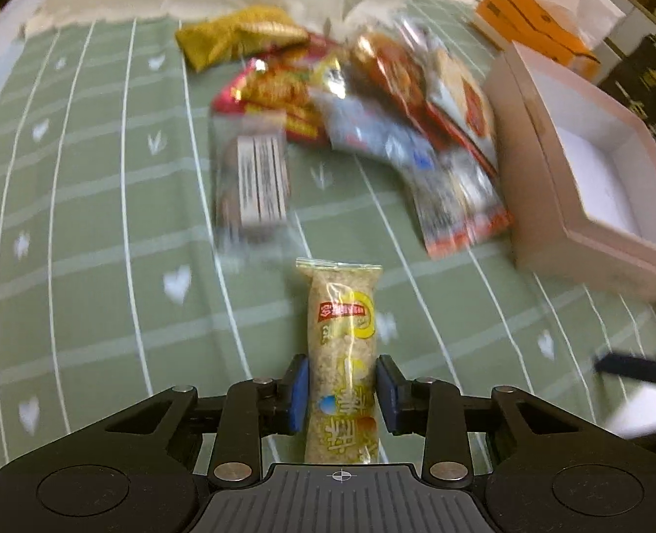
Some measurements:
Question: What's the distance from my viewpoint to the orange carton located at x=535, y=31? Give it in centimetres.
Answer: Roughly 31.1 centimetres from the viewpoint.

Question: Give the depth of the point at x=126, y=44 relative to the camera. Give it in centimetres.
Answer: Somewhere near 24.8 centimetres.

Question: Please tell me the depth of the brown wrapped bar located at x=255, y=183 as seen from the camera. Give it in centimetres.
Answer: Somewhere near 20.4 centimetres.

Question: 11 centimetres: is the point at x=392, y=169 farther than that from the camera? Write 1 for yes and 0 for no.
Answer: 1

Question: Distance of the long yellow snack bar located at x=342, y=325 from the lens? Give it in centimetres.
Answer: Maybe 14.5 centimetres.

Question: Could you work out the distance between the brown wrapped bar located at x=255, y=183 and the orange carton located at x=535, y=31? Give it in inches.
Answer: Around 14.8 inches.

